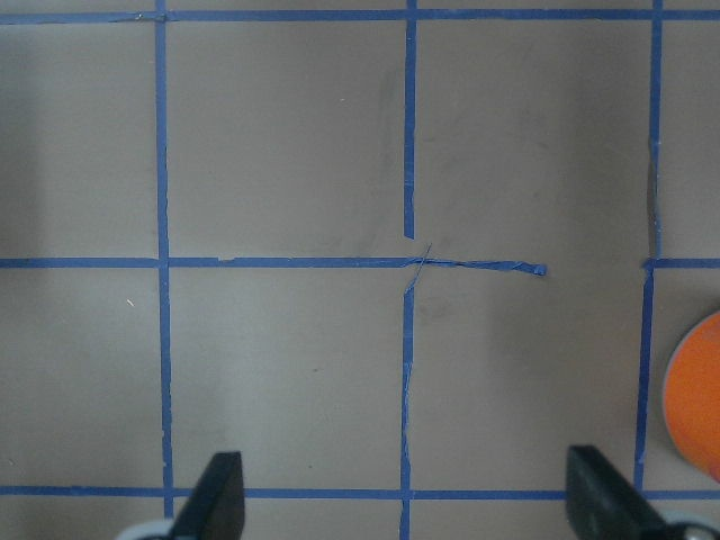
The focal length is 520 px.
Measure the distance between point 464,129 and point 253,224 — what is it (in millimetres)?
225

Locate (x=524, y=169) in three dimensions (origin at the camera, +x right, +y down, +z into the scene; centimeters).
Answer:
(15.9, -10.0, 50.8)

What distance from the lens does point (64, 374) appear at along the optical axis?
53.0 cm

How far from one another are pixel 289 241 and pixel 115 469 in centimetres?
29.8

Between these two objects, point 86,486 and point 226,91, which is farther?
point 86,486

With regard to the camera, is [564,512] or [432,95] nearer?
[432,95]

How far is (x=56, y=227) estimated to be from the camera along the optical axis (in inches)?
20.38

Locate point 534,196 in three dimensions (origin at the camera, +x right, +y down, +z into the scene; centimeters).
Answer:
(16.9, -7.4, 51.0)

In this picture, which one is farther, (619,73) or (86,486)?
(86,486)

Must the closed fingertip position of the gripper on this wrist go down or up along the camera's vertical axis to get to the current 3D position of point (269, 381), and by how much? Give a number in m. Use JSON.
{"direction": "down", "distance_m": 0.054}

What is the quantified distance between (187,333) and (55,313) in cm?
13.4

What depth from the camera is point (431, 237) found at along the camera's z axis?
51.5 cm

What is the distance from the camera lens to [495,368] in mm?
525

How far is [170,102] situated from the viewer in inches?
19.94

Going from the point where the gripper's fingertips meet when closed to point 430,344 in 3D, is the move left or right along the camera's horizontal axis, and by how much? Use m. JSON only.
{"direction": "right", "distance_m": 0.057}

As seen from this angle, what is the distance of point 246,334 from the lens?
524mm

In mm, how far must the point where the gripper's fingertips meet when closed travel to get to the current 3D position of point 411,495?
415

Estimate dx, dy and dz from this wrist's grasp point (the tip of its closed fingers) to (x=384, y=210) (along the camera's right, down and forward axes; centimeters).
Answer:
(1.0, -11.7, 35.3)

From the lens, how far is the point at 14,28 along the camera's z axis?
50.1 centimetres

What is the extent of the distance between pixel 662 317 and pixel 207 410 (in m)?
0.466

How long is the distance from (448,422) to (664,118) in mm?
365

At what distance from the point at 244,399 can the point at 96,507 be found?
196mm

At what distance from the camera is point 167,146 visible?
510mm

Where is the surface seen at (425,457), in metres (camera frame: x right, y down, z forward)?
(0.066, 0.190, 0.533)

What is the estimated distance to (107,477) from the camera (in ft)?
1.766
